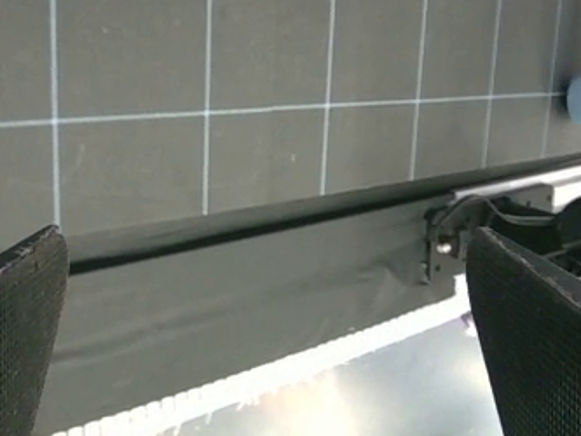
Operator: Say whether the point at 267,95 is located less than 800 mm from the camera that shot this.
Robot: yes
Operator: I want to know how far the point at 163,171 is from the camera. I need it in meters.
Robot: roughly 0.450 m
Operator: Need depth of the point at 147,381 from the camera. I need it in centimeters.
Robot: roughly 47.8 cm
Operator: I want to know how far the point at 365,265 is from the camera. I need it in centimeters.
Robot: roughly 59.0 cm
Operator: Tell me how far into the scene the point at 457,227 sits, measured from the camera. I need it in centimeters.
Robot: roughly 64.6 cm
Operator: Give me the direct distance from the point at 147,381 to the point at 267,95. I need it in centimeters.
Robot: roughly 21.6 cm
